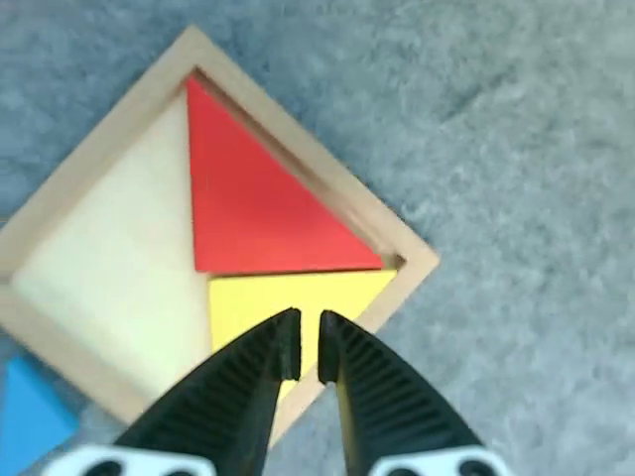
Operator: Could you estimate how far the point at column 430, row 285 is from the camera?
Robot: The depth is 0.177 metres.
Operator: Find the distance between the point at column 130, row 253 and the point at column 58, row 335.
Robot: Roughly 0.036 metres.
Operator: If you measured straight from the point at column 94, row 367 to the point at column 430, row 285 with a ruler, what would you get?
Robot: Just about 0.126 metres.
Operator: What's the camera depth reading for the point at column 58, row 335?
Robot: Estimated at 0.155 metres.
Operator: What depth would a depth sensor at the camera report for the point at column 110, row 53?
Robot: Maybe 0.160 metres.
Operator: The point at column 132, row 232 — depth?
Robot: It's roughly 0.163 metres from the lens.
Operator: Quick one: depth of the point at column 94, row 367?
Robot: 0.157 metres or so.
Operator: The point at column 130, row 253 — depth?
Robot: Approximately 0.163 metres.
